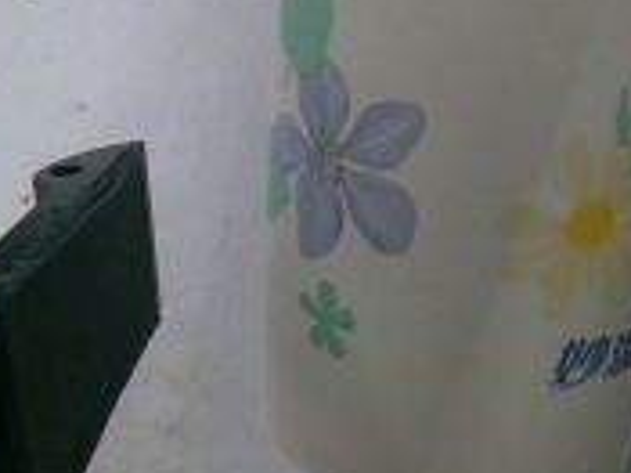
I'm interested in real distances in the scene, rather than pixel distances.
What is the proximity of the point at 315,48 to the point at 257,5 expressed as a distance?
0.559 ft

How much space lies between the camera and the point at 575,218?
8.3 centimetres

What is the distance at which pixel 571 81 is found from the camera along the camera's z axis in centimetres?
7.7

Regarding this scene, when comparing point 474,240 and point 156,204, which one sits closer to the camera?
point 474,240

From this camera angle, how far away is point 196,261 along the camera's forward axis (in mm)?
207

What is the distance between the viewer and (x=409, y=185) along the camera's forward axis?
0.08 meters

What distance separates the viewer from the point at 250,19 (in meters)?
0.24

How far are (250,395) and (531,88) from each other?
0.426 ft

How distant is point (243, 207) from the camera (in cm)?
21.3

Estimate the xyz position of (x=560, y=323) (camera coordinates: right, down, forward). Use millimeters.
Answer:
(27, 10, 87)

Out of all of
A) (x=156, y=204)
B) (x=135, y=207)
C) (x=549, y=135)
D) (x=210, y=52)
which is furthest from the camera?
(x=210, y=52)

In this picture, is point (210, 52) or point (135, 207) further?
point (210, 52)

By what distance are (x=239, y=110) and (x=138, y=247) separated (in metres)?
0.13

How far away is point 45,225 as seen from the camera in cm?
8.5

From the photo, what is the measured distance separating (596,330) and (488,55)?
3.4cm

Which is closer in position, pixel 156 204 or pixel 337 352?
pixel 337 352

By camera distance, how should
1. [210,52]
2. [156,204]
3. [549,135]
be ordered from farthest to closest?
[210,52] > [156,204] > [549,135]

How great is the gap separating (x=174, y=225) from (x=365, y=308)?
0.430 feet

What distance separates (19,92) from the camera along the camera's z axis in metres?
0.24

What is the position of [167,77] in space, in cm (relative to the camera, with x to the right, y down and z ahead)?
(-4.4, -4.8, 23.5)

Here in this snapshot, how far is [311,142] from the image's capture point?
8.7cm

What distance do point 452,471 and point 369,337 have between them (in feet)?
0.06

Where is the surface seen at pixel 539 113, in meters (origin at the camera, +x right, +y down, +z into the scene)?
(0.023, -0.013, 0.078)
